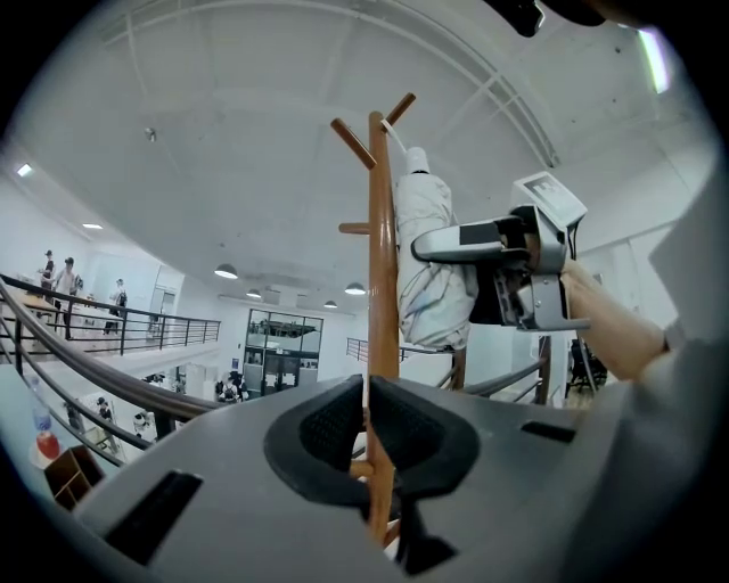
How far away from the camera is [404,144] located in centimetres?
190.5

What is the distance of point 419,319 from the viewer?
157mm

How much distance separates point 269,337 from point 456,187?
901.9cm

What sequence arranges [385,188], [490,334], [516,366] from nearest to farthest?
[385,188]
[516,366]
[490,334]

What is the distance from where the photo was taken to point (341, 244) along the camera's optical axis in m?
4.59

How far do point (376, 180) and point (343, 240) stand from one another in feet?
14.47

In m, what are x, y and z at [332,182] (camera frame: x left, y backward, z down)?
(0.554, -2.710, -1.905)

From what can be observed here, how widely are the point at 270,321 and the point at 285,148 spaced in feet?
24.89

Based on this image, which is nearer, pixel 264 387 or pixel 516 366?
pixel 516 366

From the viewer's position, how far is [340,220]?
145.90 inches

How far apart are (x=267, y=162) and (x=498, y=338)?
6430mm

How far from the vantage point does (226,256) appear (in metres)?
4.78

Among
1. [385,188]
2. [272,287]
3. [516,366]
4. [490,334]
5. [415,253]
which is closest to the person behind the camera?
[415,253]

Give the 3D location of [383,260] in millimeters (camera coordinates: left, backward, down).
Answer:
(-22, -191, -35)

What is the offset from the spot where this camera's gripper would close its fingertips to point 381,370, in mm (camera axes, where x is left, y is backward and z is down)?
(-10, -54, 27)

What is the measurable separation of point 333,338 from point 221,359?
5.47 meters

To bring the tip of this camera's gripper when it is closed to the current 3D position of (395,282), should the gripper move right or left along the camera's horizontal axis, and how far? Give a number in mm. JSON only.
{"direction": "right", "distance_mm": 27}

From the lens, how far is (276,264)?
18.363 ft

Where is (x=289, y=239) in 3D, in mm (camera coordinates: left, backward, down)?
(1995, -4359, -1395)

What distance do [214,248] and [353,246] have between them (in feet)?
14.30

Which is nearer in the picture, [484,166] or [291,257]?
[484,166]

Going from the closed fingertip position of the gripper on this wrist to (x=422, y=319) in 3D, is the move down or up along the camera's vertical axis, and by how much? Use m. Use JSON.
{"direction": "up", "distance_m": 0.027}

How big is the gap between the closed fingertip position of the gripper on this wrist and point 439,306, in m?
0.09

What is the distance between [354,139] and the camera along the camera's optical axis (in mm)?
203

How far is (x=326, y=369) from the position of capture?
7938 millimetres

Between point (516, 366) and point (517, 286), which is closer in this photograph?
point (517, 286)

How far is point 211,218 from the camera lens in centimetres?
320.0
